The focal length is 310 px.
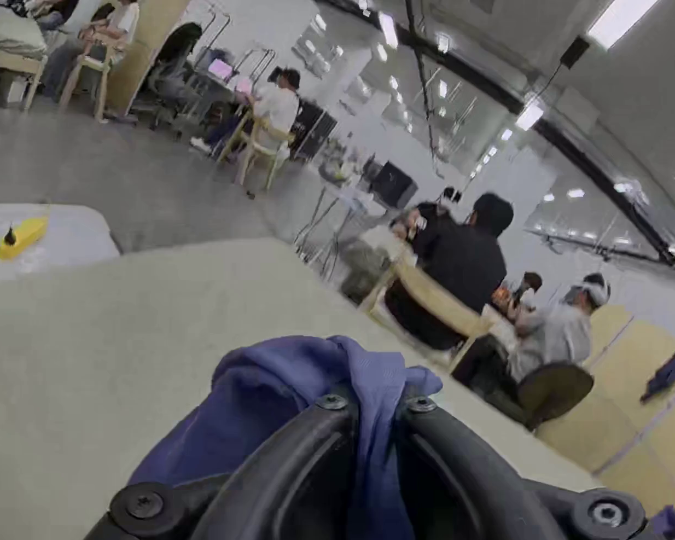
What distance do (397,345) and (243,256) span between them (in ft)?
2.004

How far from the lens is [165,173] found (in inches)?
86.66

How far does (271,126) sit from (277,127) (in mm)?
69

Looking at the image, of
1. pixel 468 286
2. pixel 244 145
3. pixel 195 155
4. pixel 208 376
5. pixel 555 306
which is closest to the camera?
pixel 208 376

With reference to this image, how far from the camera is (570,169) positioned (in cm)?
534.8

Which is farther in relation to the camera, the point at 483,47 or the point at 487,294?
the point at 483,47

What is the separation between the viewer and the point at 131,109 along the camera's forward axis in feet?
8.242

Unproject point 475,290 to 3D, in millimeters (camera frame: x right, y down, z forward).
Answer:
(582, 95, 1229)

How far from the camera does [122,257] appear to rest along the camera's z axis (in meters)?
0.597

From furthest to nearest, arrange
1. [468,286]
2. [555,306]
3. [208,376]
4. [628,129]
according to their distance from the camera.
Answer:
[628,129], [555,306], [468,286], [208,376]

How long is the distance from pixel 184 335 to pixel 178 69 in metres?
3.168

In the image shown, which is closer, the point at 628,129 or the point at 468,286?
the point at 468,286

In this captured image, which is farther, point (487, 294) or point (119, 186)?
point (119, 186)

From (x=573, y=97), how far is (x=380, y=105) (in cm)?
459.3

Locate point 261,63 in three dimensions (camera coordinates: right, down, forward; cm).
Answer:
(-132.2, -321.7, 414.6)

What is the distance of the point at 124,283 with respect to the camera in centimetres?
55.4

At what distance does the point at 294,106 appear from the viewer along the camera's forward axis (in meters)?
2.908

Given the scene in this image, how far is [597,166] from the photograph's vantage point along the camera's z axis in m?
4.537

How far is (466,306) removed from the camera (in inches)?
48.15

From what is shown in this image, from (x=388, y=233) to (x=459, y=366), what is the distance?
4.473 feet

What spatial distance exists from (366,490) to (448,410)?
0.952m

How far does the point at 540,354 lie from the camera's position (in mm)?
1423

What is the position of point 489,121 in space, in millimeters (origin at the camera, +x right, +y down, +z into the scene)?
(3469, -3473, 6079)
